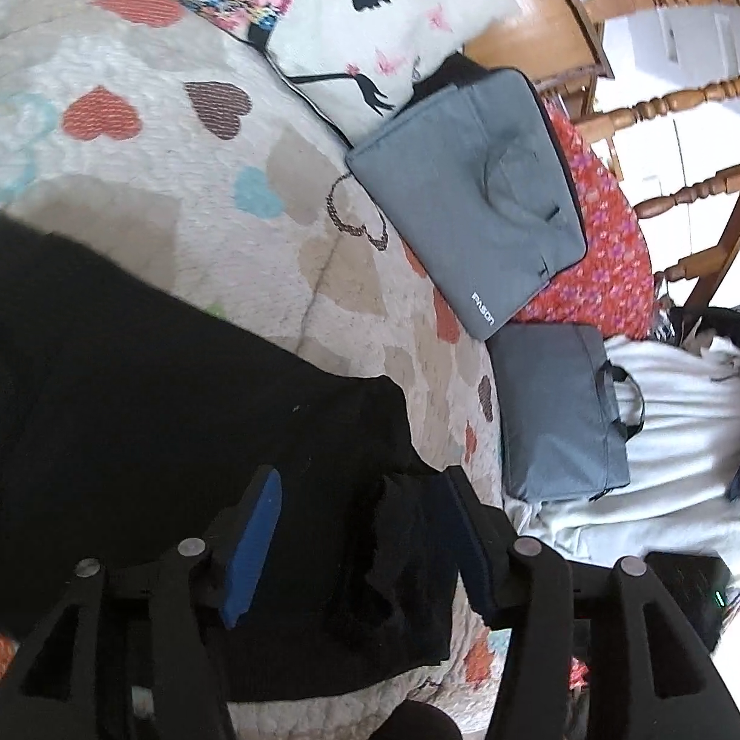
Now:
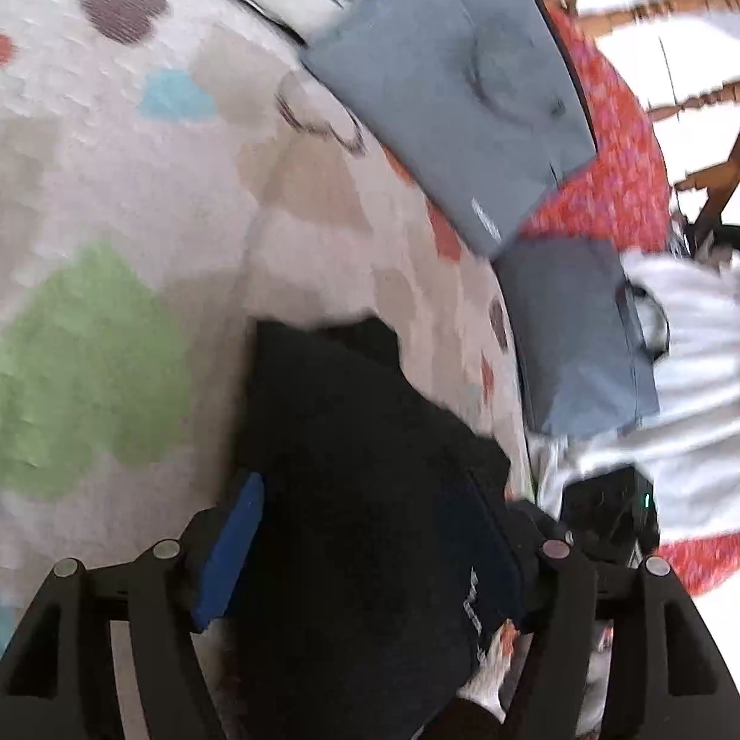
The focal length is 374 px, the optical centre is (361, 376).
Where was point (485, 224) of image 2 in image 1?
[483, 311]
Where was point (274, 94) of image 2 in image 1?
[326, 197]
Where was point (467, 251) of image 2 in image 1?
[465, 334]
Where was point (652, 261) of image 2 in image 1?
[634, 346]
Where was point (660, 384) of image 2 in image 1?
[632, 458]
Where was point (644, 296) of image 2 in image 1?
[623, 376]
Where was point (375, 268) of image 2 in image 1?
[387, 345]
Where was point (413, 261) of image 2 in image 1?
[417, 342]
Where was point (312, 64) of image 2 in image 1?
[355, 167]
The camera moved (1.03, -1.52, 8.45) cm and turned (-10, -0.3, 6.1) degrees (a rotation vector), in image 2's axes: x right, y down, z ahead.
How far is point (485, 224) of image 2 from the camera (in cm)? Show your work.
Same point in image 1: (483, 311)
Lens distortion: too large to triangulate
Estimated depth ≈ 46.0 cm
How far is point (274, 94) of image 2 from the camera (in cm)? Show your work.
Same point in image 1: (326, 197)
Lens distortion: too large to triangulate
Estimated depth ≈ 22.7 cm
